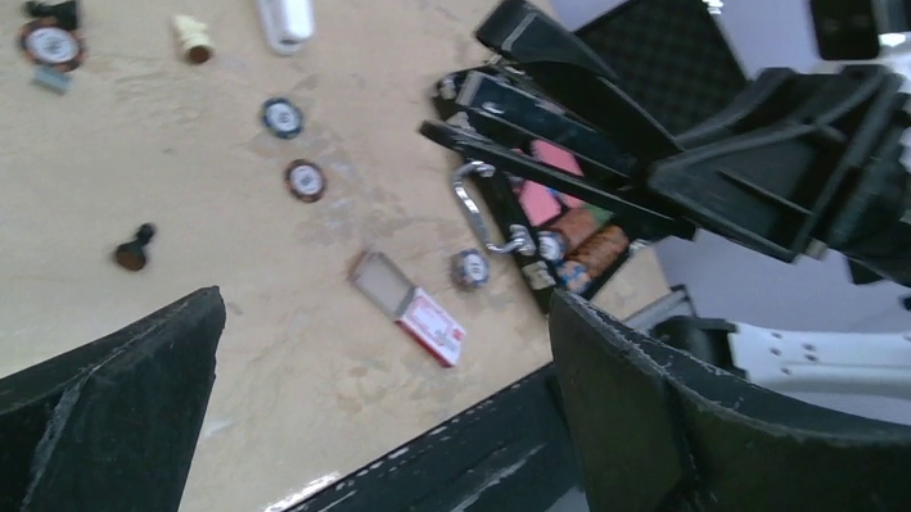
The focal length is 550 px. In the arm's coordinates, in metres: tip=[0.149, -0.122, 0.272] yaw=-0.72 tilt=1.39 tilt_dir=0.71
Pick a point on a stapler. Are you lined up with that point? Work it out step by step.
Stapler: pixel (550, 121)
Where the gripper would land if it went straight down: (128, 411)
Error right in the picture ≈ 0.095 m
Error up in the picture ≈ 0.109 m
Picture right, in the arm's axes = (cos(yaw), sin(yaw)) = (cos(-0.72), sin(-0.72)) = (0.752, -0.659)
Picture up, in the arm's axes = (-sin(yaw), cos(yaw)) = (0.659, 0.752)
Move = error right · picture right + error up · picture up = 0.095 · (0.752, -0.659) + 0.109 · (0.659, 0.752) = (0.143, 0.019) m
Target = tip + move = (0.149, -0.122) + (0.143, 0.019) = (0.292, -0.103) m
Distance to move = √(0.143² + 0.019²) = 0.144 m
Lined up (within 0.02 m)? 0.144 ≥ 0.02, so no
